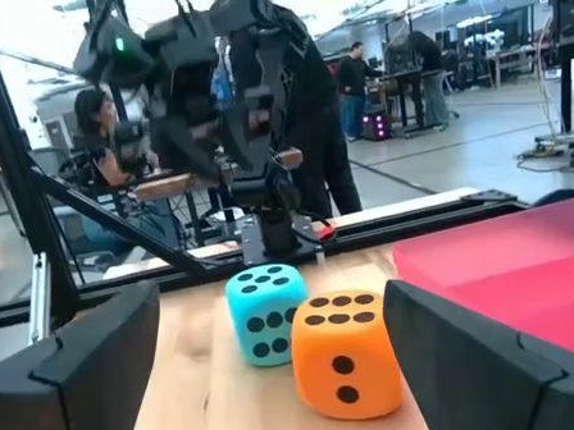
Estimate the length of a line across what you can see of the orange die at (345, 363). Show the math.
Real span: about 10.2 cm
Opposite edges: (335, 291), (353, 418)
Span in pixels = sqrt((353 - 335)^2 + (418 - 291)^2) = 128 px
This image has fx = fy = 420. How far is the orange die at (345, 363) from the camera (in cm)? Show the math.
Depth = focal length * real span / span in pixels = 420 * 10.2 / 128 = 33.5 cm
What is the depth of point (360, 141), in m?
5.371
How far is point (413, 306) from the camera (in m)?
0.092
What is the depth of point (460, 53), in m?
4.930
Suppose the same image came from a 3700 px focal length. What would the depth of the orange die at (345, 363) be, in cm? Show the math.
Depth = focal length * real span / span in pixels = 3700 * 10.2 / 128 = 294.8 cm
